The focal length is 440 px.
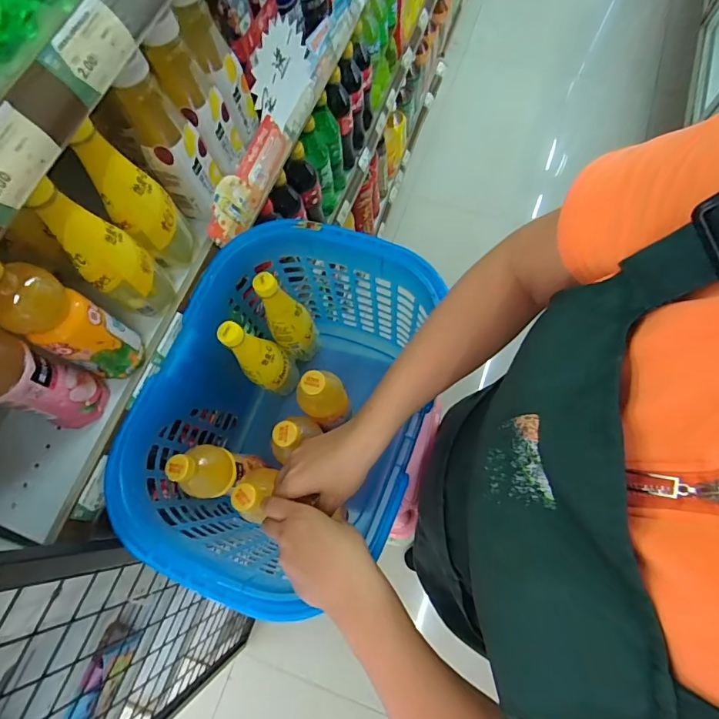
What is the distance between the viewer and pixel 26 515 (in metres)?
0.463

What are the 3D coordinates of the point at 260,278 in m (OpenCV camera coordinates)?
(-0.125, -0.102, 0.552)

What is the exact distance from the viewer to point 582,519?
22.0 cm

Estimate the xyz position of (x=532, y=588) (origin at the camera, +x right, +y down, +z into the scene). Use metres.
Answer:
(0.093, 0.124, 0.237)

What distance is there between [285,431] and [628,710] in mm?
363

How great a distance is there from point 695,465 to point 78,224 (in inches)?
18.93

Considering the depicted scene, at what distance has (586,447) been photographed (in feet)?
0.732

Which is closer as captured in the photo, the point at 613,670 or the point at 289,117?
the point at 613,670

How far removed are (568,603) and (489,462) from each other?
0.314 ft

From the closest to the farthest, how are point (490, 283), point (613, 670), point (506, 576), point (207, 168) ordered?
point (613, 670) < point (506, 576) < point (490, 283) < point (207, 168)

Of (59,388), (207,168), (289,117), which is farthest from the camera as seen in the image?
(289,117)

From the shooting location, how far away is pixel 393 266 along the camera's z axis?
513mm

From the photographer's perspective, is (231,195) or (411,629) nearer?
(411,629)

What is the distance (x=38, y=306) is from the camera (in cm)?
37.3

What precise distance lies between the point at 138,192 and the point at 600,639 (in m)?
0.505

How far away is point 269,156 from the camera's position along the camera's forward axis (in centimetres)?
61.0

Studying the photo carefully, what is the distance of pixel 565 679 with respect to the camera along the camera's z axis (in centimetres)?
21.0

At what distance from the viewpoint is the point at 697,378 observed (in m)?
0.198

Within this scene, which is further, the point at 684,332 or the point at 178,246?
the point at 178,246

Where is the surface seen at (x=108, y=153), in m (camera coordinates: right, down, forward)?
(-0.231, -0.190, 0.404)

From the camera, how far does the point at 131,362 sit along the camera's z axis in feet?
1.611

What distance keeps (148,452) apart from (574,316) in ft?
1.535

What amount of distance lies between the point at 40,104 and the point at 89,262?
0.433 ft
